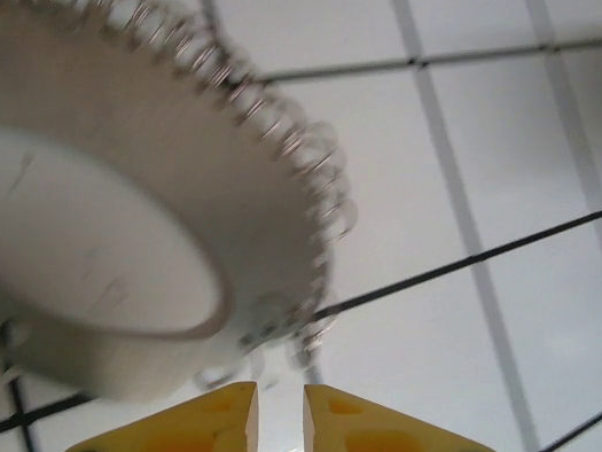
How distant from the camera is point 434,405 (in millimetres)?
202

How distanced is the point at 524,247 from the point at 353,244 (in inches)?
4.04

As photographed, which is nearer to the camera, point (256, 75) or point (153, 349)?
point (153, 349)

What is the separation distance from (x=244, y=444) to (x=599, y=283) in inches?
10.33

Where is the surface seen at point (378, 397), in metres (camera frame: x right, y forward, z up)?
(0.033, 0.191, -0.072)

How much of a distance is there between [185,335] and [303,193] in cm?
7.5

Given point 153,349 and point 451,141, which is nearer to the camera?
point 153,349

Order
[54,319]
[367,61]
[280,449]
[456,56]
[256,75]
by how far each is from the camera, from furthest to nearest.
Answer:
[456,56] > [367,61] > [256,75] > [280,449] > [54,319]

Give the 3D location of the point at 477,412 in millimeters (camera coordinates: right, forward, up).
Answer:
(82, 211, -86)

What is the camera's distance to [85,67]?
0.531ft

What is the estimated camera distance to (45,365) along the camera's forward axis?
0.141 meters

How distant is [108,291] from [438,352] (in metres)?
0.145

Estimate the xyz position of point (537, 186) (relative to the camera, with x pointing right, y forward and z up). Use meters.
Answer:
(0.127, 0.253, 0.021)

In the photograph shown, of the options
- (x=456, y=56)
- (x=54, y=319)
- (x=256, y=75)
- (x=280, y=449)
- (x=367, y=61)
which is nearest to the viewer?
(x=54, y=319)

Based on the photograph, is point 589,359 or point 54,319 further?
point 589,359

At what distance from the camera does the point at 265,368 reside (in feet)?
0.566

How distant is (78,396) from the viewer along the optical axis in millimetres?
144

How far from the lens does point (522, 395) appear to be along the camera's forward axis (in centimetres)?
22.4

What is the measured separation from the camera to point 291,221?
0.615 feet

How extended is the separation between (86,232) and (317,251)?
9.0cm

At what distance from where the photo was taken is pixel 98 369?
0.148 m

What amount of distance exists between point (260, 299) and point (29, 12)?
0.438 feet

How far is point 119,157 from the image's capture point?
0.533 ft
